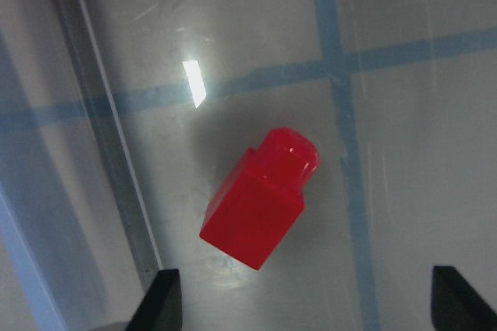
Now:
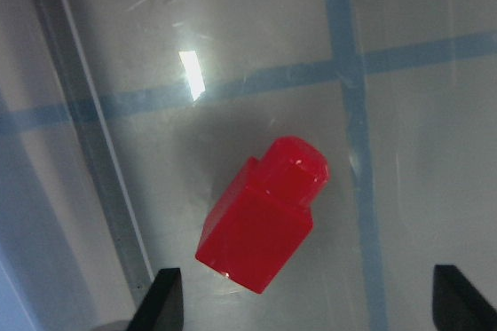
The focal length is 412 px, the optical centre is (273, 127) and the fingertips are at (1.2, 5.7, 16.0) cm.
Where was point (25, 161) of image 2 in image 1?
[44, 153]
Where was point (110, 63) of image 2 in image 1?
[123, 63]
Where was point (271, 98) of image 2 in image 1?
[266, 94]
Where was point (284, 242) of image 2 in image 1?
[278, 221]
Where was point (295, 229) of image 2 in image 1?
[289, 210]
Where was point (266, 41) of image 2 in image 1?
[262, 43]
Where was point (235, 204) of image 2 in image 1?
[235, 188]
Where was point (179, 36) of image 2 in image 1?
[185, 39]
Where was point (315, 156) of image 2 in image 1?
[306, 145]
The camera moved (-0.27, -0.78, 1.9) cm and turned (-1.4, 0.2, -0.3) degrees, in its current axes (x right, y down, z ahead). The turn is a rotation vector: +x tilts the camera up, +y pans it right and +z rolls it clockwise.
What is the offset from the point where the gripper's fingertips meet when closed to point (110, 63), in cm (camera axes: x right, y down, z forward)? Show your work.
Match in image 1: (123, 63)
Lens distortion: small
Without the rotation = (123, 63) rotated by (1.4, -0.2, 0.3) degrees = (121, 52)
Disparity in x = 121 - 110 = 11 px
Pixels from centre = 121 - 273 = -152 px
Depth = (focal length · move right - pixels from centre · move ahead) / disparity = (412 · (-0.27) - (-152) · 1.9) / 11 = (-111.24 - (-288.8)) / 11 = 177.56 / 11 = 16.1 cm
Right of the camera = (x - centre x) · depth / focal length = (110 - 273) · 16.1 / 412 = -6.4 cm
Down from the camera = (y - centre y) · depth / focal length = (63 - 127) · 16.1 / 412 = -2.5 cm
Offset = (right, down, depth) - fingertips = (-6.4, -2.5, 16.1) - (1.2, 5.7, 16.0) = (-7.6, -8.2, 0.1) cm
Would the fingertips close on that exact spot? no
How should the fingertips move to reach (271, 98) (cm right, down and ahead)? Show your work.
Match in image 1: (266, 94)
Lens distortion: small
Without the rotation = (266, 94) rotated by (1.4, -0.2, 0.3) degrees = (265, 84)
Disparity in y = 84 - 98 = -14 px
Pixels from centre = 84 - 127 = -43 px
Depth = (focal length · move down - pixels from centre · move ahead) / disparity = (412 · (-0.78) - (-43) · 1.9) / (-14) = (-321.36 - (-81.7)) / (-14) = -239.66 / (-14) = 17.1 cm
Right of the camera = (x - centre x) · depth / focal length = (271 - 273) · 17.1 / 412 = -0.1 cm
Down from the camera = (y - centre y) · depth / focal length = (98 - 127) · 17.1 / 412 = -1.2 cm
Offset = (right, down, depth) - fingertips = (-0.1, -1.2, 17.1) - (1.2, 5.7, 16.0) = (-1.3, -6.9, 1.1) cm
Would the fingertips close on that exact spot? no
